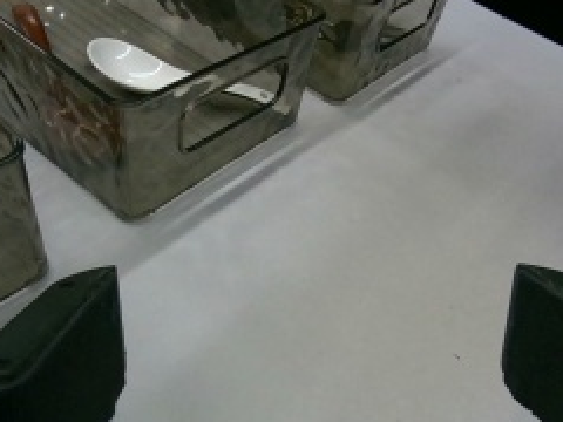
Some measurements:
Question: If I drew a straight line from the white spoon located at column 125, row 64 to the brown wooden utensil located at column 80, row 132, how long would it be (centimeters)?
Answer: 10.2

